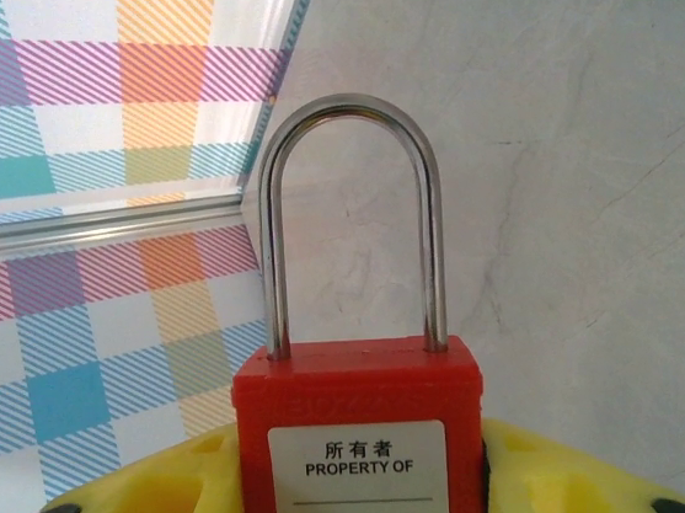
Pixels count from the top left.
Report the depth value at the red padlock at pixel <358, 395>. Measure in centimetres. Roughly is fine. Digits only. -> 7
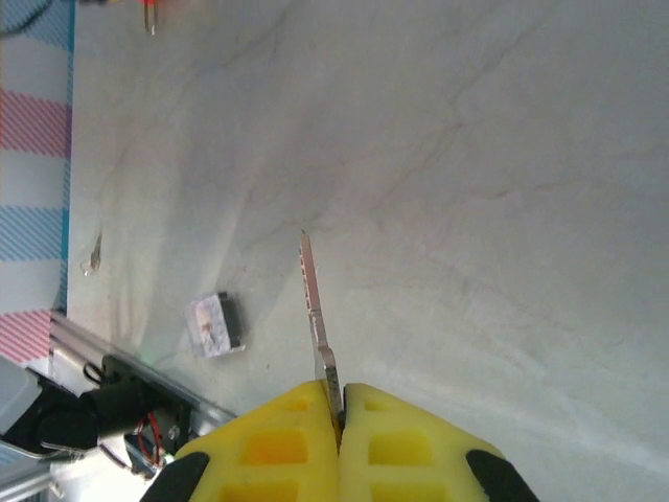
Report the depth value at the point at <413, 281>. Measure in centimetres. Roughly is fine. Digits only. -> 29
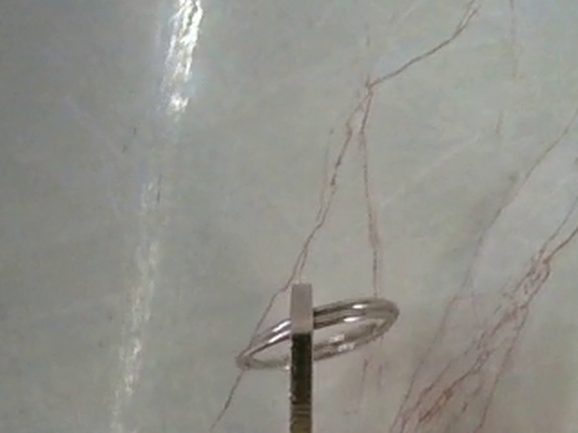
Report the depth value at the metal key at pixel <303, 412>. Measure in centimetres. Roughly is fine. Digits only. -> 8
